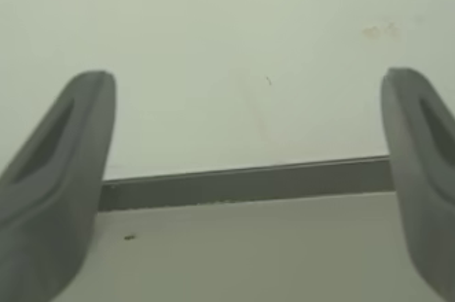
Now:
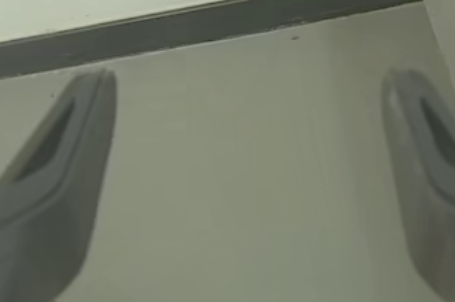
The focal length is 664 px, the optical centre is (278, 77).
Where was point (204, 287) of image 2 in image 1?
out of view
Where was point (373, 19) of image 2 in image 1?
out of view
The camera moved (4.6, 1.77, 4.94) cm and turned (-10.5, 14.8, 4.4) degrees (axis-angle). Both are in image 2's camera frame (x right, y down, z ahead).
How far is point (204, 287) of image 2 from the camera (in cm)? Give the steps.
Same point in image 1: out of view, so can't triangulate
Depth by eye ≈ 53.2 cm
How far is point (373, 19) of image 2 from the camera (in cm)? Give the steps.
Same point in image 1: out of view, so can't triangulate
Depth by eye ≈ 69.2 cm
